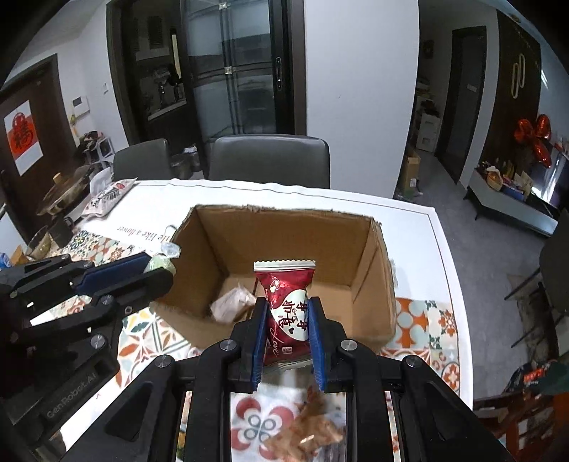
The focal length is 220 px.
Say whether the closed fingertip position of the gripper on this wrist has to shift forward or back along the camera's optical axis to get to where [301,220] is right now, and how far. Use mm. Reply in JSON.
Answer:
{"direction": "forward", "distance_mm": 134}

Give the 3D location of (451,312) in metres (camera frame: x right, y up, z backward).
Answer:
(0.297, -0.124, -0.303)

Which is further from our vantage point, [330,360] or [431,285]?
[431,285]

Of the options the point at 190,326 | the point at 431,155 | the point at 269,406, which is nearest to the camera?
the point at 190,326

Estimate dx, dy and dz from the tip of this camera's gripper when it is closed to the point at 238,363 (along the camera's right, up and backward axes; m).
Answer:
(-0.019, -0.007, 0.058)

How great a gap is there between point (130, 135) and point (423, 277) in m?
2.206

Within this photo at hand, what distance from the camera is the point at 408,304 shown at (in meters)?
0.326

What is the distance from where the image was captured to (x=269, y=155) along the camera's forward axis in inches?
23.55

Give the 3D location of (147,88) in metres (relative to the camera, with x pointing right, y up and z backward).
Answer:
(-1.715, 1.900, -1.734)

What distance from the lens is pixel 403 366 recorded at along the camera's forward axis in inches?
2.49

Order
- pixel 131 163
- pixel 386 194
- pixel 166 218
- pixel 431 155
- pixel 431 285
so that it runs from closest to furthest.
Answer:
pixel 431 285
pixel 166 218
pixel 131 163
pixel 386 194
pixel 431 155

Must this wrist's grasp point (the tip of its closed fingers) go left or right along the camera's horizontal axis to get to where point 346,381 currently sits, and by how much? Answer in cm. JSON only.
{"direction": "right", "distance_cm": 1.9}

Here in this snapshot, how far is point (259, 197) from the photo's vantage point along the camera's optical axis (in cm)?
55.5

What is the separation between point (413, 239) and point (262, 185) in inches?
16.24

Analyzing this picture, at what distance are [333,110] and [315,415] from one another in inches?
51.02

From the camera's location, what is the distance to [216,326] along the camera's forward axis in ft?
0.542

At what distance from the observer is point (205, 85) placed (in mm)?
1135

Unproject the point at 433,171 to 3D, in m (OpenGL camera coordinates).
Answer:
(1.856, 0.939, -2.232)

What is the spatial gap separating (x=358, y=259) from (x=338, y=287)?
0.070 meters

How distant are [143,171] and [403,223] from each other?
968mm

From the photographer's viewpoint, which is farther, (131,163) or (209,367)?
(131,163)

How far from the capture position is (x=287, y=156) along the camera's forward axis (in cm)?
58.8

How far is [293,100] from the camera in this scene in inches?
41.67

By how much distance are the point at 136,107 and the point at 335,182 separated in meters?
1.847

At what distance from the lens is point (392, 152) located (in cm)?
113.1

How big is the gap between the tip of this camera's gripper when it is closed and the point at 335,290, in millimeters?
229

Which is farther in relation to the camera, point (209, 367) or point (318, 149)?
point (318, 149)
